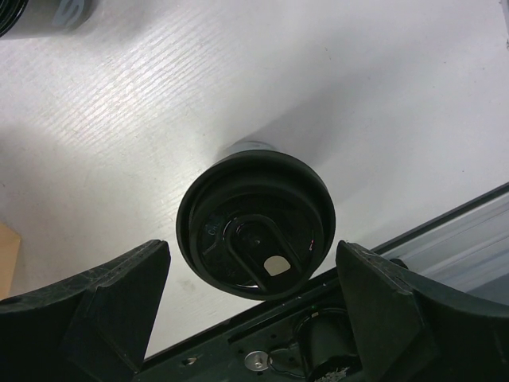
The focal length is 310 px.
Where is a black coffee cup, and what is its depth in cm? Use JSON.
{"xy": [257, 216], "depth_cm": 15.4}
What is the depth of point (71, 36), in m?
0.22
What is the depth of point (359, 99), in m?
0.24
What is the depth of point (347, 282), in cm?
12.7
